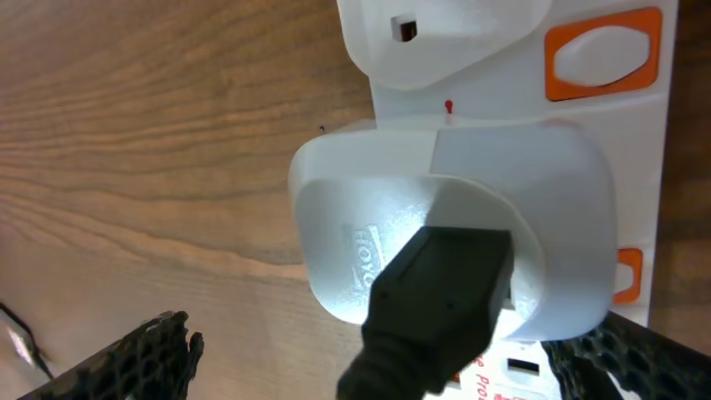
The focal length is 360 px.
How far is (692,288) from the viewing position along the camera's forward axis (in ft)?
0.34

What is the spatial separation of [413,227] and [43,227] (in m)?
0.37

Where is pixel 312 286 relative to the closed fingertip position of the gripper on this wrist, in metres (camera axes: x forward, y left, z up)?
(-0.002, 0.010, 0.012)

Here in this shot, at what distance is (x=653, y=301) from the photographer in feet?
0.36

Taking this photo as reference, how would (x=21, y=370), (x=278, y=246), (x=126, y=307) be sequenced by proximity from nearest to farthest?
(x=278, y=246) < (x=126, y=307) < (x=21, y=370)

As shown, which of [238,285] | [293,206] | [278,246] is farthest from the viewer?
[238,285]

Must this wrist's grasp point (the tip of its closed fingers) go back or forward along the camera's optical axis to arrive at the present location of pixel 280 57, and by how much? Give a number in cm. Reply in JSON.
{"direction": "forward", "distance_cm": 4.4}

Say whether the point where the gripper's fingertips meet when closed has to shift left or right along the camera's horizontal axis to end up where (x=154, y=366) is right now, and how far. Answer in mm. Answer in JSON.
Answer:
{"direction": "left", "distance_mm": 45}

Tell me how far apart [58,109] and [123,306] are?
16.0 cm

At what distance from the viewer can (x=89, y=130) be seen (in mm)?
219

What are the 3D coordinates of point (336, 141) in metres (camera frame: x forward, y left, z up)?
(0.079, 0.003, 0.012)

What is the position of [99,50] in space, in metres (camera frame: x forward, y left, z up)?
(0.187, 0.132, 0.078)

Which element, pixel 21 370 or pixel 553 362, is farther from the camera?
pixel 21 370

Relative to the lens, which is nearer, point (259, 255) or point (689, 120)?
point (689, 120)

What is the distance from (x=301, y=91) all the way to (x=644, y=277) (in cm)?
12.3

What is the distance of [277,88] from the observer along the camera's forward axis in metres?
0.14

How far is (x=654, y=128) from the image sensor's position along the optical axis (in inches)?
3.04

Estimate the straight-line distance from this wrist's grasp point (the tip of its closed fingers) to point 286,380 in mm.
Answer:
155

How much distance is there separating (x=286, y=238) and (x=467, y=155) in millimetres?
125

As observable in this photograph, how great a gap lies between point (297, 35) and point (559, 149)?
104mm

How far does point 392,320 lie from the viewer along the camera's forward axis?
0.04 metres

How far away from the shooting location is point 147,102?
0.608 feet

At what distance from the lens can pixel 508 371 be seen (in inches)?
4.43

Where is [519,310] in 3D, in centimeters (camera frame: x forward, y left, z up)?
(6.5, -3.1, -2.0)

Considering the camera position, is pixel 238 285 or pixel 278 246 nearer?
pixel 278 246

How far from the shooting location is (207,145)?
0.18m

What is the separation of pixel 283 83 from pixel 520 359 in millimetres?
127
